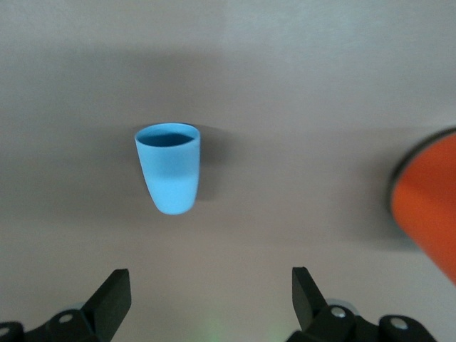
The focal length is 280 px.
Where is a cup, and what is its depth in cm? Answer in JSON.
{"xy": [169, 167], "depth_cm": 31.9}
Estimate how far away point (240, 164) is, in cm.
39.1
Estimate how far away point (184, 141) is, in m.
0.367
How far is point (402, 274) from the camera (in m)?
0.476
